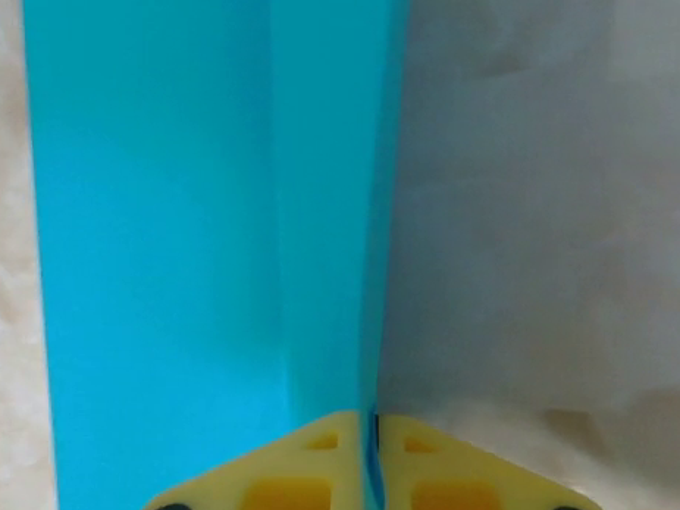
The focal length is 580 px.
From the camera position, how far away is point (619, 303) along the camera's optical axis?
101 mm

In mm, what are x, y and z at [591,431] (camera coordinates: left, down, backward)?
(-46, 33, -105)

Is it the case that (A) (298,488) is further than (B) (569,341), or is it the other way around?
(B) (569,341)

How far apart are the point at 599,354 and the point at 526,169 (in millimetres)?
36

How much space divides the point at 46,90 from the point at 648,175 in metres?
0.164

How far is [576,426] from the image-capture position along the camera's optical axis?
0.107 m

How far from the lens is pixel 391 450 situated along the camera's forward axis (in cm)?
7.9

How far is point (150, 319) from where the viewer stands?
160 mm

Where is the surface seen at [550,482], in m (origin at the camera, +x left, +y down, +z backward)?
(-0.026, 0.028, -0.070)

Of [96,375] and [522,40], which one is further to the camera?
[96,375]

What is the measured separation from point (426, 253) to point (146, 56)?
9.0cm

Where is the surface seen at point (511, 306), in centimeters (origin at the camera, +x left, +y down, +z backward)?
(-3.3, 1.0, -11.1)

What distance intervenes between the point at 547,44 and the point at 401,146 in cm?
3.4

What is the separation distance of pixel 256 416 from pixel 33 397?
3.92 inches

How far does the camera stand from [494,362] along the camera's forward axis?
11.4cm

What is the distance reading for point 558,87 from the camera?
102 millimetres

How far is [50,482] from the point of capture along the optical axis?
19.7cm

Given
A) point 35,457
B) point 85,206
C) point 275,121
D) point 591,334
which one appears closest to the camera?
point 591,334

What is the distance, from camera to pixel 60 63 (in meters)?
0.168

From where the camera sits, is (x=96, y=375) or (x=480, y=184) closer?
(x=480, y=184)

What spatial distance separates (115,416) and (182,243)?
59 mm

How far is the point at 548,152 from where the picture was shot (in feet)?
0.342

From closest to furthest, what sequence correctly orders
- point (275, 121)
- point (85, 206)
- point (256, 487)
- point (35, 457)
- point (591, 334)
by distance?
point (256, 487)
point (591, 334)
point (275, 121)
point (85, 206)
point (35, 457)
